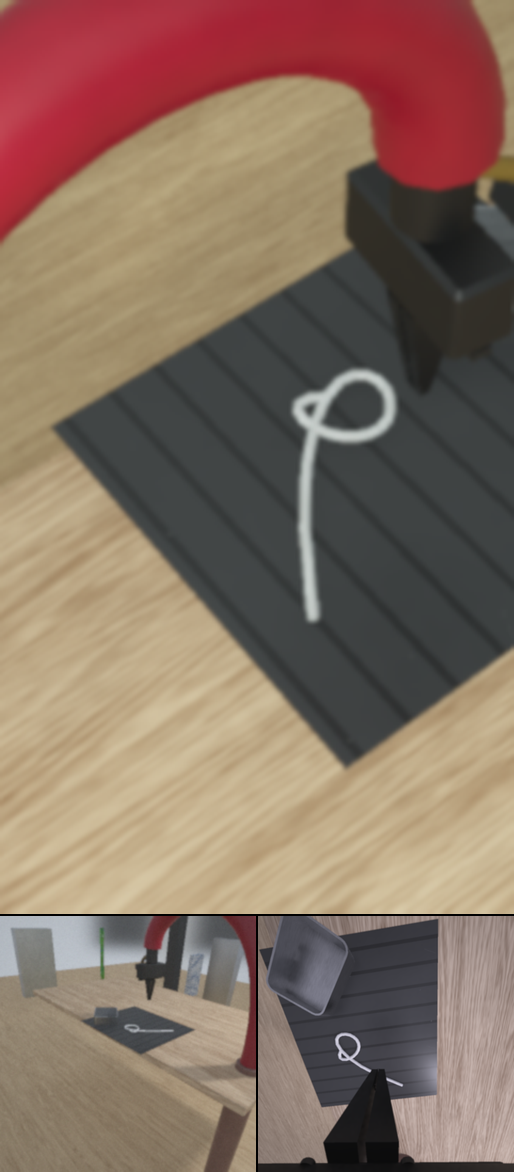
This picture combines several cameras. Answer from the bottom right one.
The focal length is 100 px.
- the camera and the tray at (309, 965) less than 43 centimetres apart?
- Yes
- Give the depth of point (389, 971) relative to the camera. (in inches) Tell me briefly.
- Measured from the camera, point (389, 971) is 7.6 inches away.
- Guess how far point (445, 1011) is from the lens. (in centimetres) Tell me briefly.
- The range from the camera to point (445, 1011) is 21.4 centimetres.
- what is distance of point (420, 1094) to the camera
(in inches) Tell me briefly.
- Point (420, 1094) sits 10.7 inches from the camera.
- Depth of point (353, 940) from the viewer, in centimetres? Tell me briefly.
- Point (353, 940) is at a depth of 17.9 centimetres.
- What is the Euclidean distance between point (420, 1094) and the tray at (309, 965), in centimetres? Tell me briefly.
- Measured point to point, point (420, 1094) and the tray at (309, 965) are 38.8 centimetres apart.
